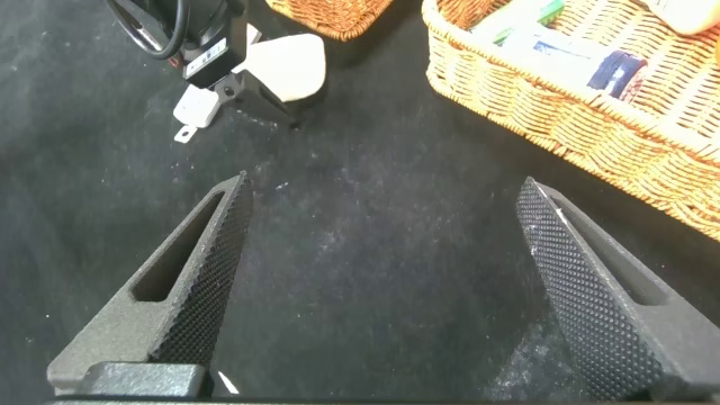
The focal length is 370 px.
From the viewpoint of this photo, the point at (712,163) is 18 centimetres away.
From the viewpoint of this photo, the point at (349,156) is 30 centimetres away.
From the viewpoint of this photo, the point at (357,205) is 28 centimetres away.
